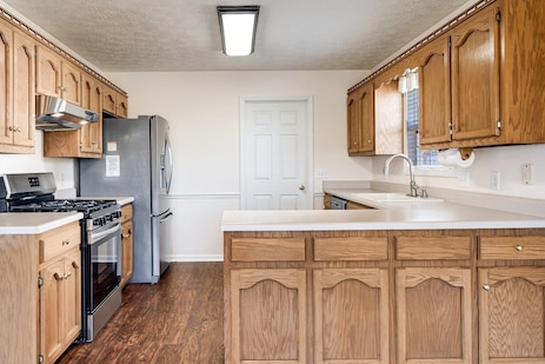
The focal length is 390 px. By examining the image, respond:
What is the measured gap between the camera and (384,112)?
395 cm

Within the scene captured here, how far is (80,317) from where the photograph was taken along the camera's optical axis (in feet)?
8.56

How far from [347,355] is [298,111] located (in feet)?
10.7

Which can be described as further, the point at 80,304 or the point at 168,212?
the point at 168,212

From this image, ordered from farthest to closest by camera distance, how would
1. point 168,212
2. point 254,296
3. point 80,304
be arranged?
point 168,212, point 80,304, point 254,296

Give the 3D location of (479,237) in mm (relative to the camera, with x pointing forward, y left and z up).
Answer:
(2181, -1066, -281)

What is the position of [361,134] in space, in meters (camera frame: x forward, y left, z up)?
(4.32, -0.95, 0.51)

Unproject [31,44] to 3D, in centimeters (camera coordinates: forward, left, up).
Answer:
(238, 158, 90)

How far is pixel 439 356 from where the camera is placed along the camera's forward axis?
7.29 feet

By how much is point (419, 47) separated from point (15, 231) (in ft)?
9.68

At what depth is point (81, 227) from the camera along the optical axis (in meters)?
2.56

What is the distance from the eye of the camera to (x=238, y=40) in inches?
128

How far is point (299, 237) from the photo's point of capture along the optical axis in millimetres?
2104

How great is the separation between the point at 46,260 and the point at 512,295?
98.3 inches

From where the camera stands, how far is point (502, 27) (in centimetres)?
213

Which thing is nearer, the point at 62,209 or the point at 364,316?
the point at 364,316

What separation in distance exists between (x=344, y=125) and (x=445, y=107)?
224 cm

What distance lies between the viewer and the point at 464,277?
2192 mm

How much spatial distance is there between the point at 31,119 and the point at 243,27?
167 cm

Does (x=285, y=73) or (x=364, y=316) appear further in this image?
(x=285, y=73)

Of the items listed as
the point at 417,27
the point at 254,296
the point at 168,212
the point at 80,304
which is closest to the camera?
the point at 254,296

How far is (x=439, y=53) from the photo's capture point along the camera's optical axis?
8.95 feet

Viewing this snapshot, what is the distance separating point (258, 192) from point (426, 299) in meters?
2.92
